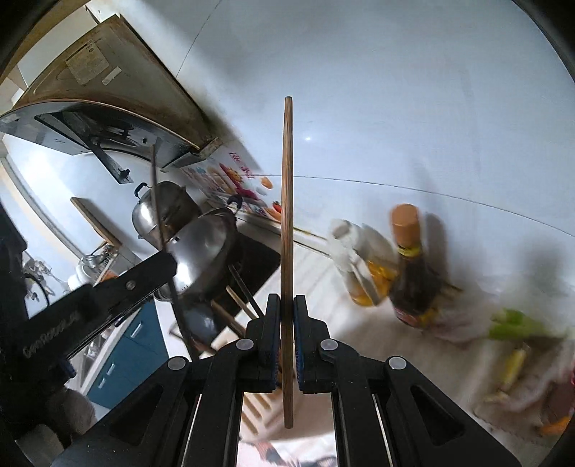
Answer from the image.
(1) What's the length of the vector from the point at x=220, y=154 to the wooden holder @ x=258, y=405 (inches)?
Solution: About 21.1in.
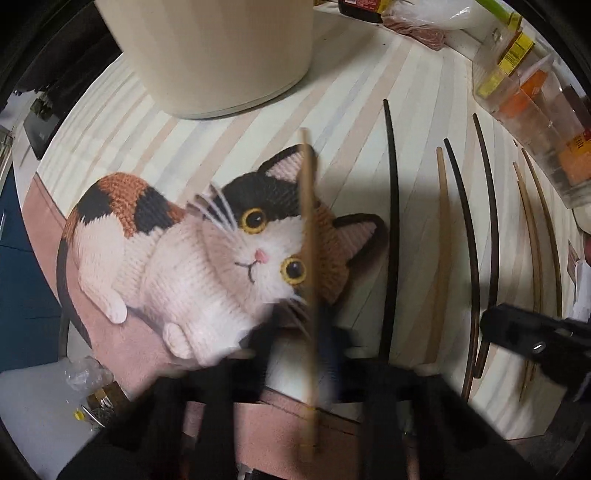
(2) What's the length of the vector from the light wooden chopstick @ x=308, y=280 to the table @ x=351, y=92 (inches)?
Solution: About 6.0in.
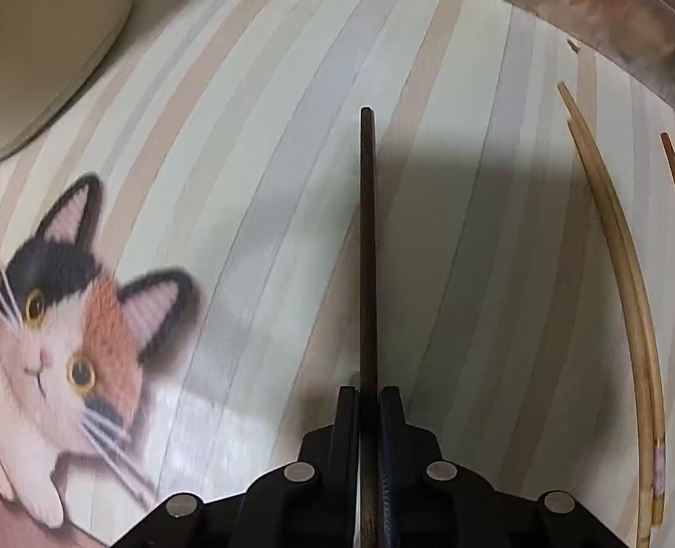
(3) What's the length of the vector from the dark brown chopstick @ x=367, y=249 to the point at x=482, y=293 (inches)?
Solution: About 1.8in.
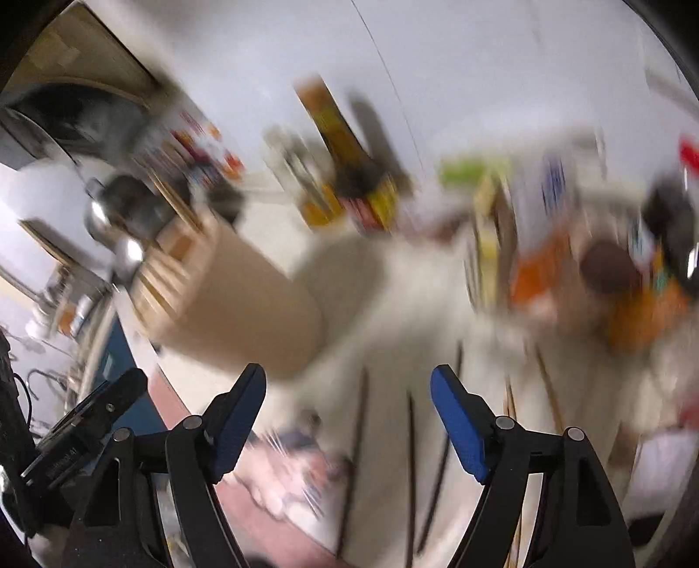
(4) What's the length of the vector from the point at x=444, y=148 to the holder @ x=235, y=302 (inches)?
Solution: About 11.1in.
